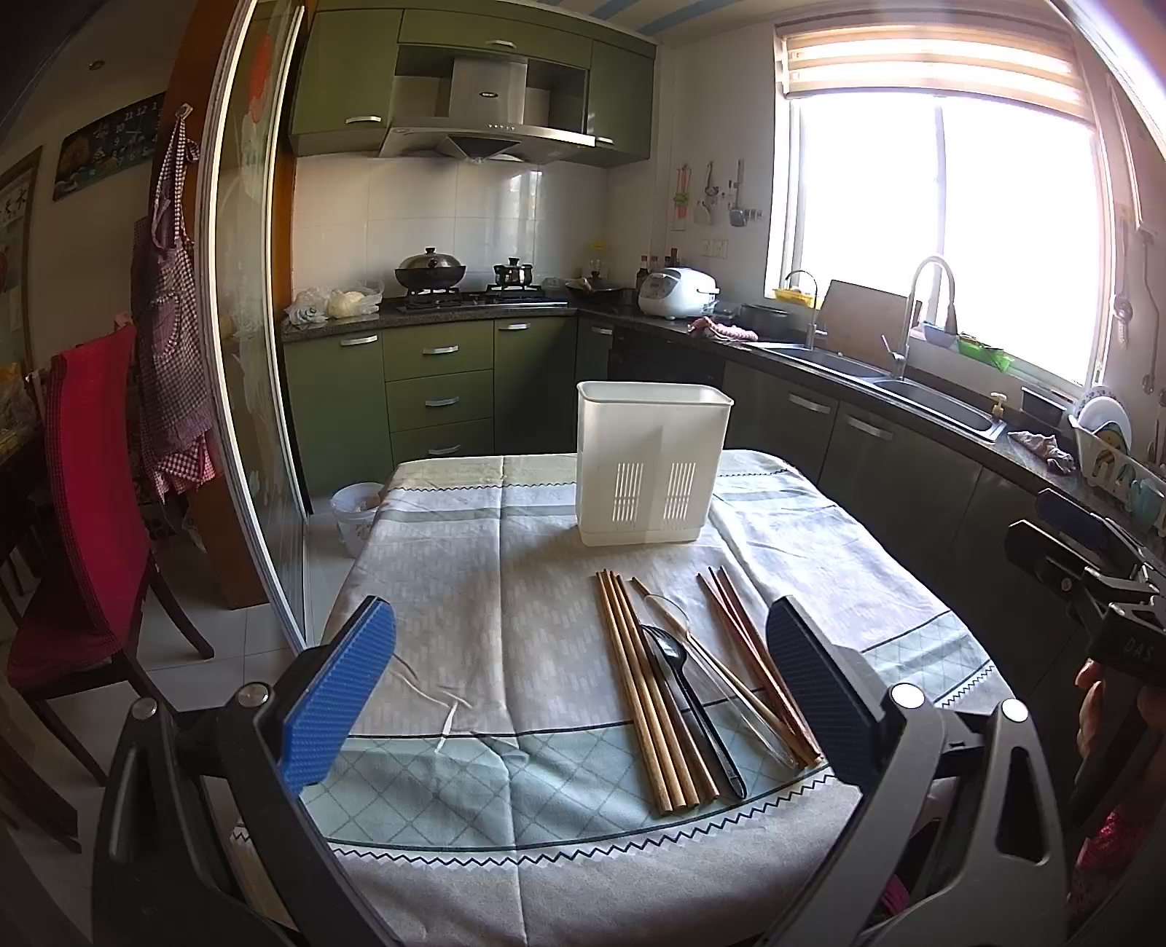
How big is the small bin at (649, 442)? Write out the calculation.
Physical size ~ 16.3 cm
Edges: (653, 542), (655, 383)
Size in the image = sqrt((655 - 653)**2 + (542 - 383)**2) = 159 px
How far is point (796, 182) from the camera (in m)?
1.452
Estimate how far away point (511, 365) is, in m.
1.875
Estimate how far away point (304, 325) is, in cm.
147.1
